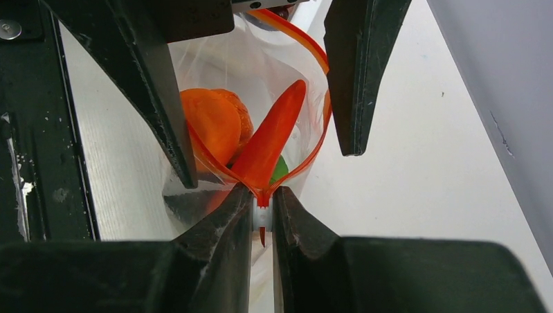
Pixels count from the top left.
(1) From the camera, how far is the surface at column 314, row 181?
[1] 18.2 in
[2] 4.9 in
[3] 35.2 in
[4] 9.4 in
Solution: 1
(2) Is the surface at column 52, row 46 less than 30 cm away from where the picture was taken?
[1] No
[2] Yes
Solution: 1
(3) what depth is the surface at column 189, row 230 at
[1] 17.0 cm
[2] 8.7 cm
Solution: 2
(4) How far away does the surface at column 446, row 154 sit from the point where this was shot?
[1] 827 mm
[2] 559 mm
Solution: 2
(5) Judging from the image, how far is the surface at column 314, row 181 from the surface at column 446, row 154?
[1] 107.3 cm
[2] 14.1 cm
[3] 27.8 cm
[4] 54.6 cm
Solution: 3
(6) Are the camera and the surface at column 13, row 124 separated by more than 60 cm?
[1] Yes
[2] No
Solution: 2
